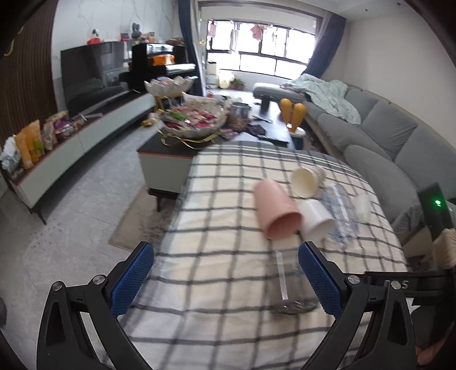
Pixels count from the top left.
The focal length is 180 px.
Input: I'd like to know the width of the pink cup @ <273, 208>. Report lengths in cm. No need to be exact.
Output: 7 cm.
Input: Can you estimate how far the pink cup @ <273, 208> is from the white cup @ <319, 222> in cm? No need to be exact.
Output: 9 cm.
